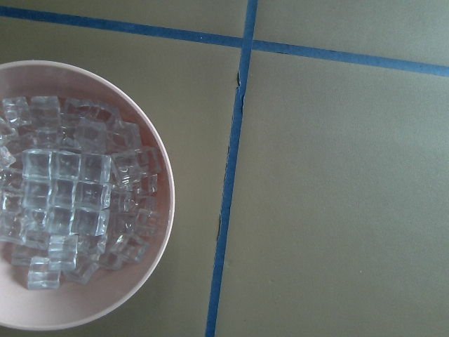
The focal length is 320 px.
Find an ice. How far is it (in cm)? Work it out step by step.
Pixel: (63, 250)
Edge pixels: (63, 235), (63, 269)
Size in the image = 269 - 235 = 34 px
Physical size ≈ 3.1 cm
Depth = focal length * physical size / size in the image = 320 * 3.1 / 34 = 29.2 cm
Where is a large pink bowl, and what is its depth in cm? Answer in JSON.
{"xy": [74, 305], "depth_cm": 27.0}
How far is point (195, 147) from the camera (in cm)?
33.6
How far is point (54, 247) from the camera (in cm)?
28.5
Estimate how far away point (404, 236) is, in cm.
34.7
